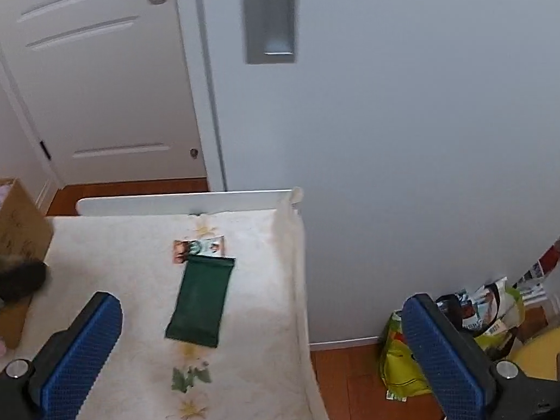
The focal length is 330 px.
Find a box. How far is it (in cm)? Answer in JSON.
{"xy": [21, 232], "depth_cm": 30.7}
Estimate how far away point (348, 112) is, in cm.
32.7
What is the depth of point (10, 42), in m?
0.90
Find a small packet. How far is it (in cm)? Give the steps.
Position in the image: (203, 247)
Opposite edges: (173, 252), (224, 247)
Apparent span = sqrt((224 - 173)**2 + (252 - 247)**2) = 51 px
Physical span ~ 5.7 cm
Depth = focal length * physical span / apparent span = 330 * 5.7 / 51 = 36.9 cm
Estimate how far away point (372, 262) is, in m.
0.57
